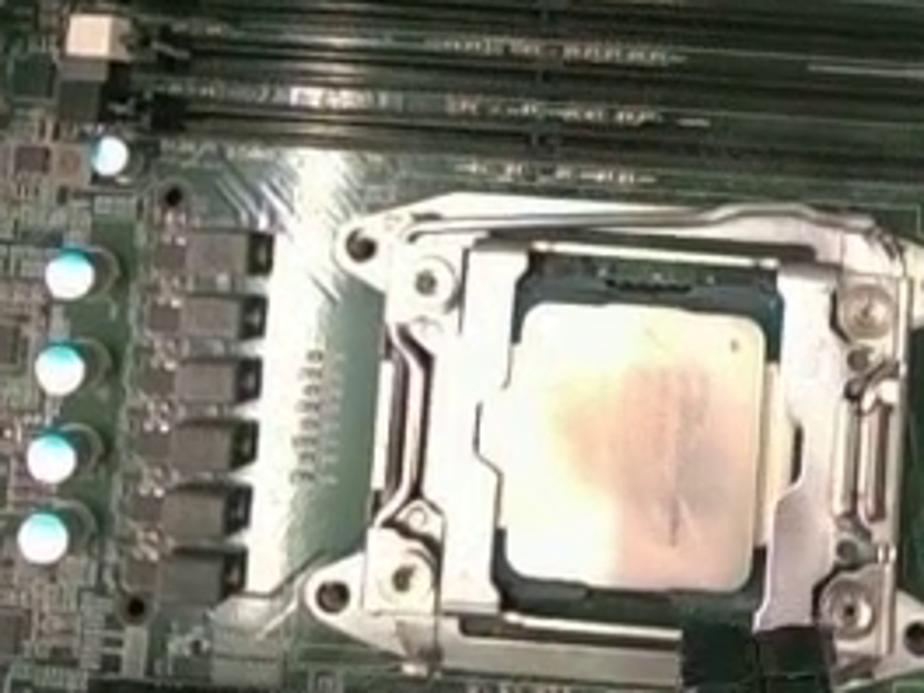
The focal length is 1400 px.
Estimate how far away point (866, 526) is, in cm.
21.6
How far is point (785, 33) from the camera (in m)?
0.226
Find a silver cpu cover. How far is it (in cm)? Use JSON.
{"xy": [642, 400], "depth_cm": 21.6}
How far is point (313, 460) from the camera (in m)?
0.223
